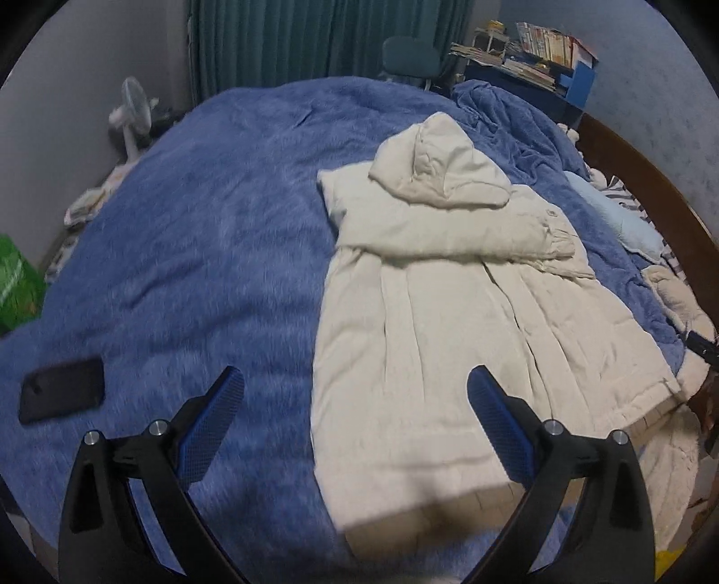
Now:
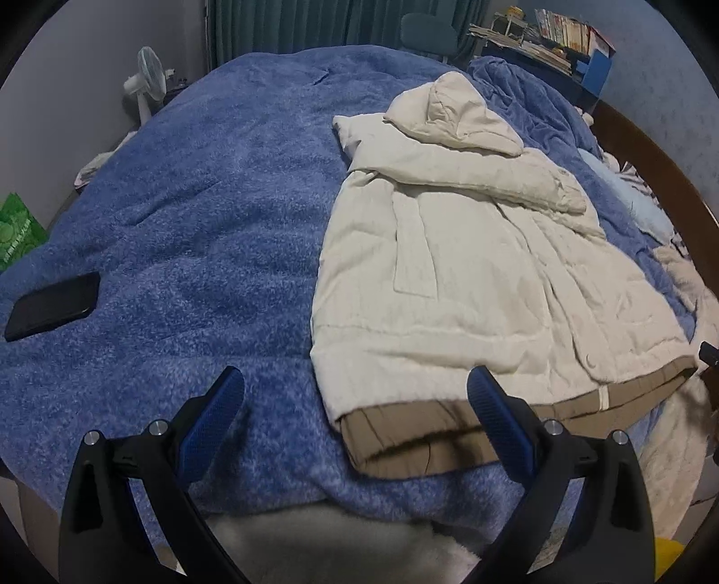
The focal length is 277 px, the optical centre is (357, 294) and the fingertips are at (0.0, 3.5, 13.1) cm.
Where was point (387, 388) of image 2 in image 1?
[379, 502]
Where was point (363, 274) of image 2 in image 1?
[354, 382]
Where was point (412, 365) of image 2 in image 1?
[400, 475]
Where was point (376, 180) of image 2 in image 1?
[364, 257]
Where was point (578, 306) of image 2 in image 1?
[561, 376]
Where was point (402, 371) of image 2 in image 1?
[392, 483]
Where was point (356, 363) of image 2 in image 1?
[352, 480]
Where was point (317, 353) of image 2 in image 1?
[320, 473]
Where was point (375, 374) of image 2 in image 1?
[369, 489]
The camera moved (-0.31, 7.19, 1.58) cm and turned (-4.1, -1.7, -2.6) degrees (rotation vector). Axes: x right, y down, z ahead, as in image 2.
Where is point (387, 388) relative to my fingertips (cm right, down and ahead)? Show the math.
Match in image 1: (379, 502)
Lens distortion: too large to triangulate
Depth ≈ 14.7 cm
Right of the camera ≈ 1.7 cm
Down from the camera ≈ 5.2 cm
Offset = (right, down, depth) − fingertips = (1.7, 5.2, 14.7) − (0.0, 3.5, 13.1) = (1.7, 1.7, 1.6) cm
Would the fingertips close on that exact spot? no
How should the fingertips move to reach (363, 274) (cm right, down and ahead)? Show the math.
Match in image 1: (354, 382)
Lens distortion: small
With the camera's turn undone = (354, 382) rotated by (4.1, 1.7, 2.6) degrees = (359, 361)
Shift in y = 361 − 274 = 87 px
Pixels from centre = 361 − 294 = 67 px
Depth = (focal length × move down − pixels from centre × move ahead) / shift = (277 × 7.19 − 67 × 1.58) / 87 = (1991.63 − 105.86) / 87 = 1885.77 / 87 = 21.7 cm
Right of the camera = (x − centre x) × depth / focal length = (363 − 357) × 21.7 / 277 = 0.5 cm
Down from the camera = (y − centre y) × depth / focal length = (274 − 294) × 21.7 / 277 = -1.6 cm
Offset = (right, down, depth) − fingertips = (0.5, -1.6, 21.7) − (0.0, 3.5, 13.1) = (0.5, -5.1, 8.6) cm
Would the fingertips close on that exact spot? no
